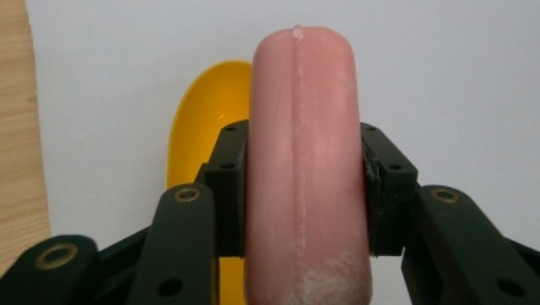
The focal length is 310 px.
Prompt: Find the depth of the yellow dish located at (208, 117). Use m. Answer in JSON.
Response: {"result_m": 0.162}

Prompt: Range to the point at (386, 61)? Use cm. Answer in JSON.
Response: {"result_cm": 23.1}

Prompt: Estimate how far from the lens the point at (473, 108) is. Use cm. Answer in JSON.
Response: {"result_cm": 22.2}

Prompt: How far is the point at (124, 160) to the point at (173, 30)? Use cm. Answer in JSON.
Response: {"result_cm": 10.1}

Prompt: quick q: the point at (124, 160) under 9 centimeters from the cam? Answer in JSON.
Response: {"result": false}

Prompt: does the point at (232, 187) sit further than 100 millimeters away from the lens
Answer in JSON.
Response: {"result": false}

